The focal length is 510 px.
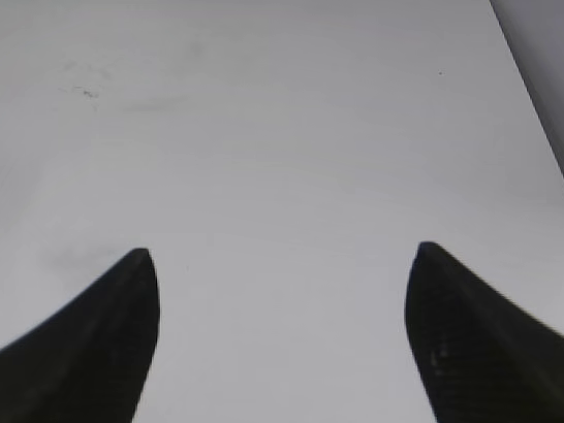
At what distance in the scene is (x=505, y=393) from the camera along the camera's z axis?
7.7 cm

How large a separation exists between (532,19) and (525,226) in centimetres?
26.6

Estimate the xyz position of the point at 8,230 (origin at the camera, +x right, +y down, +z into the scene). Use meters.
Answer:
(-0.181, 0.012, 0.344)

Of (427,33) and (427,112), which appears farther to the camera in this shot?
(427,33)

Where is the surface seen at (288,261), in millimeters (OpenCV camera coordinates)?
(5, 35, 354)

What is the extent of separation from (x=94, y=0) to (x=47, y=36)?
0.068 metres

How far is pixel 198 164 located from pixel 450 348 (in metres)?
0.316

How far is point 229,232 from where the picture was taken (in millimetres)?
362

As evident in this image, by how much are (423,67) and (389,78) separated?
0.135 feet

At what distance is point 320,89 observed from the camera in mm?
456

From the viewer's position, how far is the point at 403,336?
332 millimetres

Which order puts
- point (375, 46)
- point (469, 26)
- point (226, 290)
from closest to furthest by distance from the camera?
1. point (226, 290)
2. point (375, 46)
3. point (469, 26)

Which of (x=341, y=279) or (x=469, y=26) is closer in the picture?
(x=341, y=279)

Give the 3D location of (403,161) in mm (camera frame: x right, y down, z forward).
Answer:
(101, -42, 417)

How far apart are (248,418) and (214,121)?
23.2 cm

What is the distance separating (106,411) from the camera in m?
0.092

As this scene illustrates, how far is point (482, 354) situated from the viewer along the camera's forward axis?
0.278 feet

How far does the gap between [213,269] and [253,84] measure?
18.8 centimetres

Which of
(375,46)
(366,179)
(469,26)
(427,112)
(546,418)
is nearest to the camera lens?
(546,418)

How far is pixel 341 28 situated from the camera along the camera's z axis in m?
0.511

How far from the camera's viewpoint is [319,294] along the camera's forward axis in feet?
1.123

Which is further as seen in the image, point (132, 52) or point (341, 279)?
point (132, 52)

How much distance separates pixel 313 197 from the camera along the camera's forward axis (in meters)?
0.387
